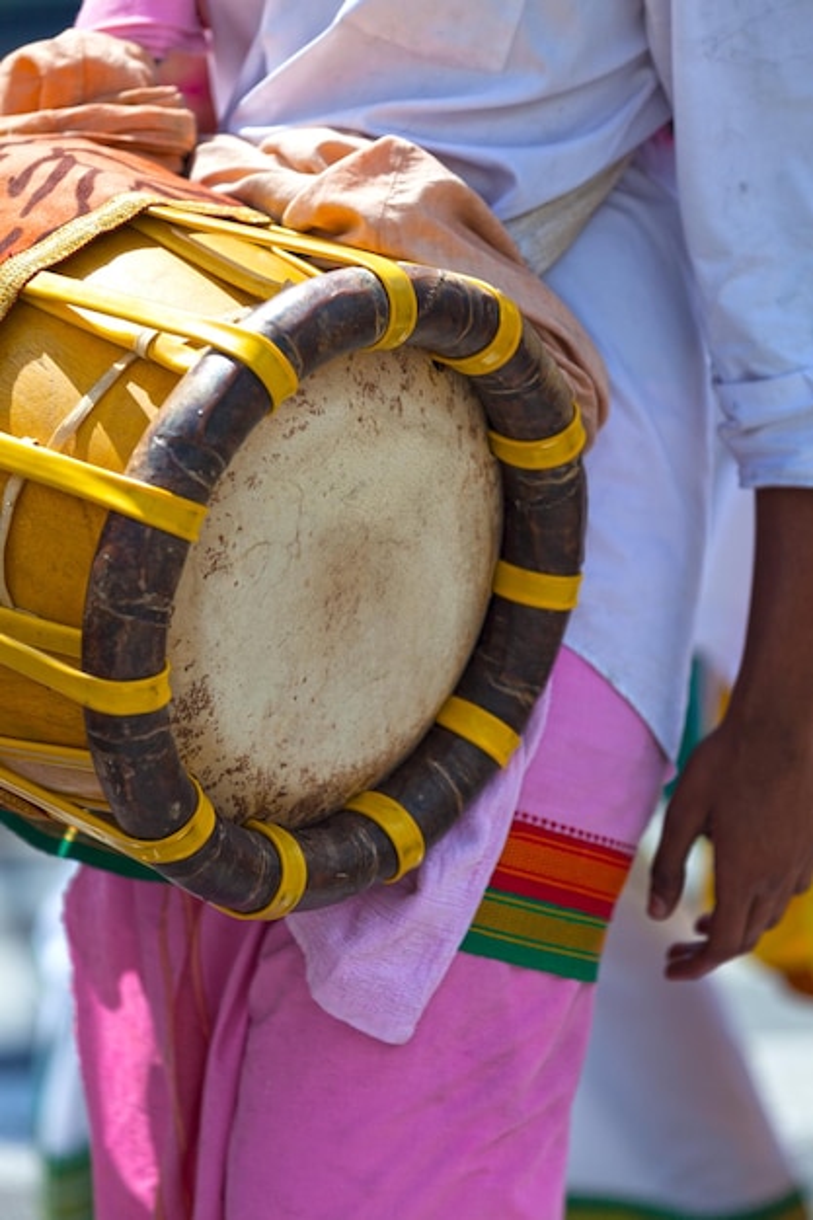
<question>What is the depth value of the drum skin membrane at (336, 587)?
(A) 4.21 metres
(B) 1.53 metres
(C) 6.97 metres
(D) 2.54 metres</question>
<answer>B</answer>
<question>Can u tell how long the drum skin membrane at (336, 587) is
(A) 0.18 metres
(B) 0.13 metres
(C) 0.37 metres
(D) 0.26 metres</question>
<answer>D</answer>
